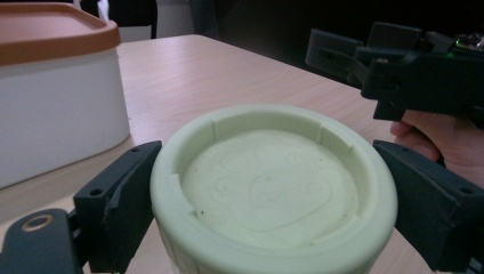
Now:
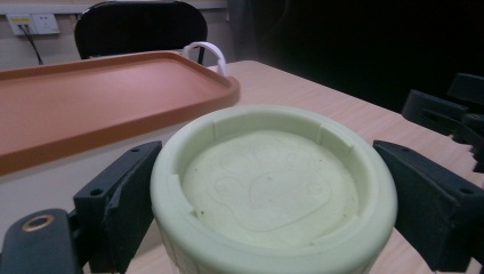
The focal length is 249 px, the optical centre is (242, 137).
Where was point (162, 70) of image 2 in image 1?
[42, 20]
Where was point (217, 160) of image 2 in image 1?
moved
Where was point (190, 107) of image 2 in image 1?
[25, 44]
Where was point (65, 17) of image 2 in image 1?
out of view
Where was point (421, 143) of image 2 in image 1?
[353, 106]
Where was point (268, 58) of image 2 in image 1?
[231, 41]
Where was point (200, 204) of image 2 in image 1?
moved
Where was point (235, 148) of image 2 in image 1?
moved
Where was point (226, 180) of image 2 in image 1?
moved
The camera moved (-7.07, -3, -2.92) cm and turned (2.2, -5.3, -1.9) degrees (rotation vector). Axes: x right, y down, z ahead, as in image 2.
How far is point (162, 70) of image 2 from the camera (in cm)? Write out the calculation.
Same point in image 1: (42, 20)
Lens distortion: small
With the camera's turn undone = (42, 20) rotated by (-2.2, 5.3, 1.9) degrees = (84, 33)
Parallax in x = 84 - 162 = -78 px
Pixels from centre = 84 - 242 = -158 px
Depth = (focal length * move right - pixels from centre * move ahead) / parallax = (249 * (-7.07) - (-158) * (-2.92)) / (-78) = (-1760.43 - 461.36) / (-78) = -2221.79 / (-78) = 28.5 cm
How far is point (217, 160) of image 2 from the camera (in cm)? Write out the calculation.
Same point in image 1: it moved, so can't triangulate
Depth: about 9.4 cm
